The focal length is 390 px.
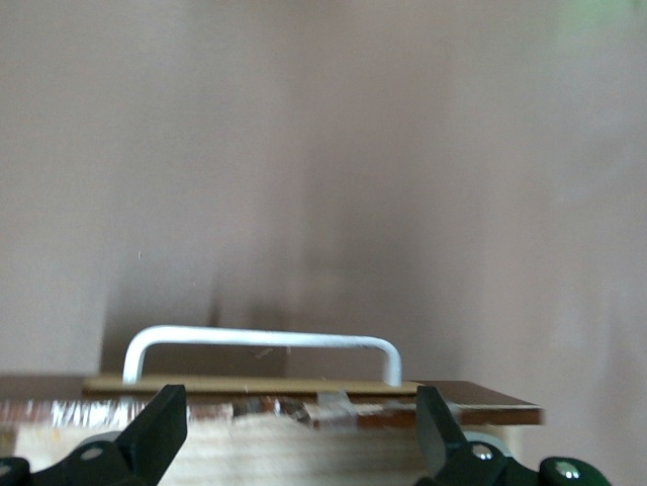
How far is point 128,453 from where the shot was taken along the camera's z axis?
114 mm

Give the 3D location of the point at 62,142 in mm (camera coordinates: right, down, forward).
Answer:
(-246, -98, 361)

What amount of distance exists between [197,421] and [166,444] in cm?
7.8

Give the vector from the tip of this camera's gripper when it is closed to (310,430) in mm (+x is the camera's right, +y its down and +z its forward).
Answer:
(0, 61, 98)

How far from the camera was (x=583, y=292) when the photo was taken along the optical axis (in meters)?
0.473

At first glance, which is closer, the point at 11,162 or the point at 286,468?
the point at 286,468

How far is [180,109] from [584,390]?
1.803ft

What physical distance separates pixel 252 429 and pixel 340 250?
0.205 metres

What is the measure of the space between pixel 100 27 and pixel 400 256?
37.7 centimetres

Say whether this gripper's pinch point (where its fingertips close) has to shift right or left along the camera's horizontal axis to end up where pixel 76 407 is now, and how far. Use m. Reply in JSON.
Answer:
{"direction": "left", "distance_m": 0.113}

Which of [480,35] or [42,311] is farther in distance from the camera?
[480,35]

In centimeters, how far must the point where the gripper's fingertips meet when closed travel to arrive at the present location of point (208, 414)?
6.8

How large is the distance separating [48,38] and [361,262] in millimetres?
370

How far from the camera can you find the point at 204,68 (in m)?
0.397

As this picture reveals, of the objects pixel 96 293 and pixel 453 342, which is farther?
pixel 453 342

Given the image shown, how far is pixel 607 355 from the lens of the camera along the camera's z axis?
471 millimetres

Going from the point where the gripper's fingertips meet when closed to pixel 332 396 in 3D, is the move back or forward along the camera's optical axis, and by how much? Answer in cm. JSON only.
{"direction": "forward", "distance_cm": 6.5}

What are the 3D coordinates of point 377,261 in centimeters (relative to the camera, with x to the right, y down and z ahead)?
(5.4, 1.5, 42.0)

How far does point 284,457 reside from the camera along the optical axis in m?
0.260

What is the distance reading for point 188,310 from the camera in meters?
0.372

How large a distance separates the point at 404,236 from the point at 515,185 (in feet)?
0.516

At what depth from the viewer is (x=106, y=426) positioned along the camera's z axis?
0.194m

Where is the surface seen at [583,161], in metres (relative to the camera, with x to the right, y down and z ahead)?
(0.326, -0.109, 0.492)

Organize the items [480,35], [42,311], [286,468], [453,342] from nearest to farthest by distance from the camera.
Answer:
[286,468]
[42,311]
[453,342]
[480,35]

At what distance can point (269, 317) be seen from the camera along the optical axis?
0.389 m

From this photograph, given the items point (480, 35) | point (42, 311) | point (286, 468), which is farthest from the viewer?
point (480, 35)

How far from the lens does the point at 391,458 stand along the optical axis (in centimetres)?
27.9
